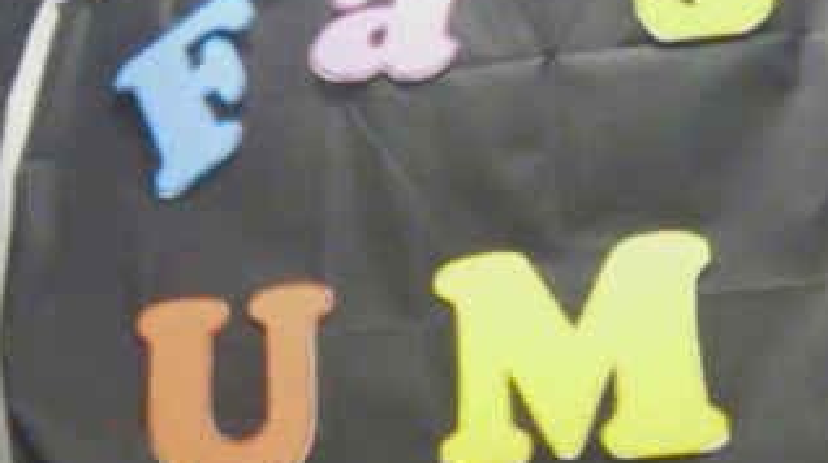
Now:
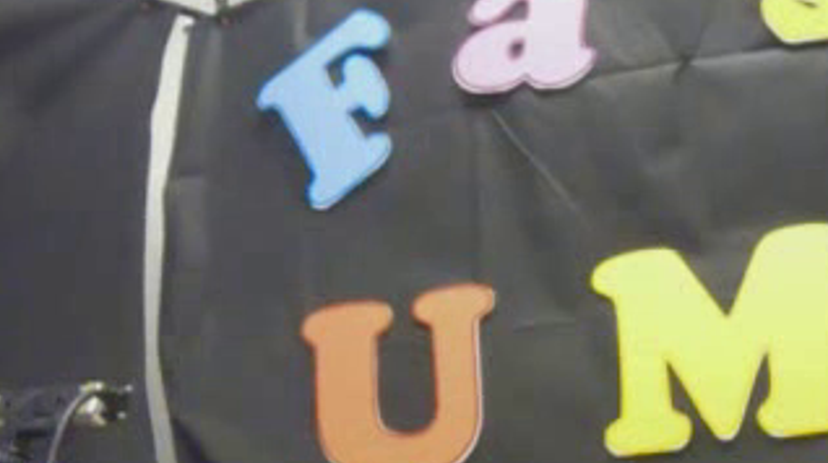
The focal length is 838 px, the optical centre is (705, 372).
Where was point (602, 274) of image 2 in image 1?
[446, 277]
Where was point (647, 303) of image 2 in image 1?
[490, 309]
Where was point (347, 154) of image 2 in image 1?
[198, 141]
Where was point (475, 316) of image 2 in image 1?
[312, 316]
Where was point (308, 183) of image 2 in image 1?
[157, 169]
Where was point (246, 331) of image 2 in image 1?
[83, 323]
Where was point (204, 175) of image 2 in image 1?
[56, 158]
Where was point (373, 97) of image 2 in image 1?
[229, 82]
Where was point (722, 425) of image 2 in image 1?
[564, 443]
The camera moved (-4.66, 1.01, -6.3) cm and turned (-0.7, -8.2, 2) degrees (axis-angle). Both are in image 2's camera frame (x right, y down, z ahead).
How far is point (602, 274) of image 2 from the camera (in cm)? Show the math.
Match in image 1: (446, 277)
Lens distortion: too large to triangulate
Depth by eye ≈ 114.0 cm
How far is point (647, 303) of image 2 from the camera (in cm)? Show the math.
Match in image 1: (490, 309)
Lens distortion: too large to triangulate
Depth by eye ≈ 112.9 cm
